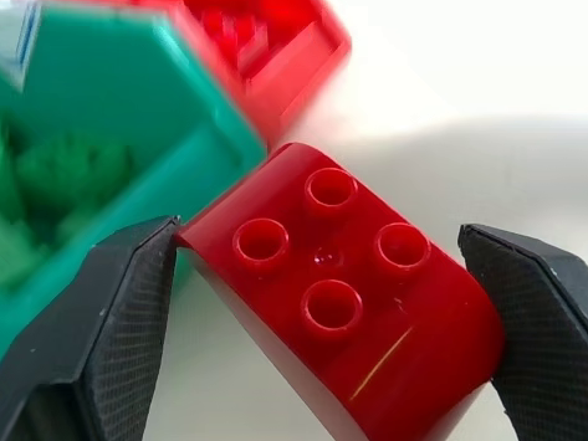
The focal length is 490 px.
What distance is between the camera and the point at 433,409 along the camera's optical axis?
74mm

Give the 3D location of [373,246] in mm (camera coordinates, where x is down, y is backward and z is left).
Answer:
(4, -84, -13)

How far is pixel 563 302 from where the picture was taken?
6.9cm

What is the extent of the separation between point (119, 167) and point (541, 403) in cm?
17.7

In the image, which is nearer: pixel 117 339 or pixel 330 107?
pixel 117 339

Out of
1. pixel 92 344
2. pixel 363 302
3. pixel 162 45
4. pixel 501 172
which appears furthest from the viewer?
pixel 501 172

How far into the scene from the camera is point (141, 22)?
17.9 cm

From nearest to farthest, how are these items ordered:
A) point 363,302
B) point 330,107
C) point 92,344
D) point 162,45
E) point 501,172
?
point 92,344 < point 363,302 < point 162,45 < point 501,172 < point 330,107

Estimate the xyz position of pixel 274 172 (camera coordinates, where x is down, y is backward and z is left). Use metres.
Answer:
(-0.010, -0.099, 0.004)

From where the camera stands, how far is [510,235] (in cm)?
9.2

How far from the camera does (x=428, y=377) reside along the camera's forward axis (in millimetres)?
74

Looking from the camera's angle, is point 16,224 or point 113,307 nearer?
point 113,307

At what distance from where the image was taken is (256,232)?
0.089 metres

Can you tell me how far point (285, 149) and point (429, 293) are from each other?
0.147 ft

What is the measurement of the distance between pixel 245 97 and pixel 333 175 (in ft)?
0.398

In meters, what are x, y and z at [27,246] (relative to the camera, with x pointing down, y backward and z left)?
(0.009, -0.166, 0.091)

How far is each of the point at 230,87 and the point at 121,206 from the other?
0.245 feet

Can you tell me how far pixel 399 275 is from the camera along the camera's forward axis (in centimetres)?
8.1

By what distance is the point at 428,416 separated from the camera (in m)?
0.074

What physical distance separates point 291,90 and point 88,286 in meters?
0.187

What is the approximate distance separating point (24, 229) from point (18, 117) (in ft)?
0.242

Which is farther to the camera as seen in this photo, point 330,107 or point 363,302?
point 330,107

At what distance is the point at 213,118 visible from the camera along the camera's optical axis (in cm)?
18.7
